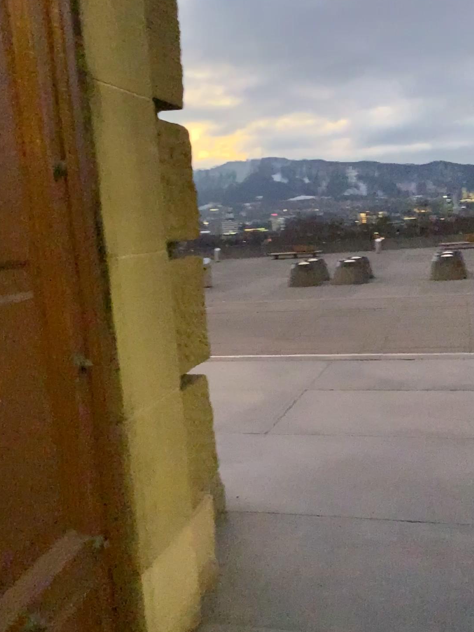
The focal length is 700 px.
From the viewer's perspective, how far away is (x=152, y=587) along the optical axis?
2.31 meters

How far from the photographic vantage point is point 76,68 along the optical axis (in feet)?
6.41

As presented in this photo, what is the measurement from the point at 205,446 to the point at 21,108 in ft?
5.50

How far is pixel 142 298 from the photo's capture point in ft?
7.64

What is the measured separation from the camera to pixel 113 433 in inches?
81.4

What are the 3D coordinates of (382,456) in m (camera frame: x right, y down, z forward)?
(0.93, 0.90, 4.38)

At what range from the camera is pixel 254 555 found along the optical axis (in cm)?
324

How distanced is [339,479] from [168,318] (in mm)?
1994

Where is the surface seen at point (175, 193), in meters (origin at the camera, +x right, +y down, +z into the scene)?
(-0.23, -0.46, 2.63)

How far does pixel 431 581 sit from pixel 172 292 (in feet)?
5.31

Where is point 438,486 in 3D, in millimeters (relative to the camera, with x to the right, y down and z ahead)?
(1135, 959, 3859)

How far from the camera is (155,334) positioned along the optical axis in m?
2.43

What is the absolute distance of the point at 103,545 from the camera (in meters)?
1.99

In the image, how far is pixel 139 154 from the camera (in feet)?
7.58

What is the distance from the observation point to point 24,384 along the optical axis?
1.64 meters

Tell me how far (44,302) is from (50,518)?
536mm
